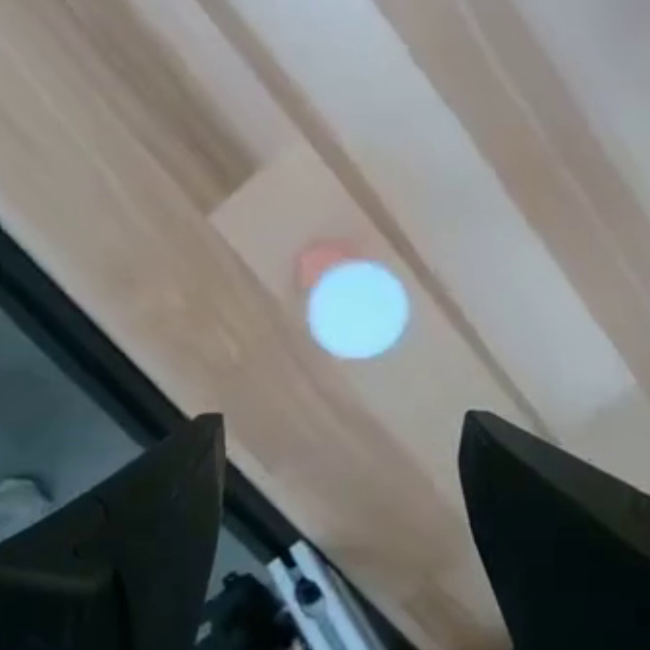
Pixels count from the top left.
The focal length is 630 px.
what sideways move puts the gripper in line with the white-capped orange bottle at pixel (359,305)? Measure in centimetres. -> 0.9 right
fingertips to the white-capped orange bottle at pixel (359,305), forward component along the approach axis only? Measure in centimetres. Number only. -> 5.9
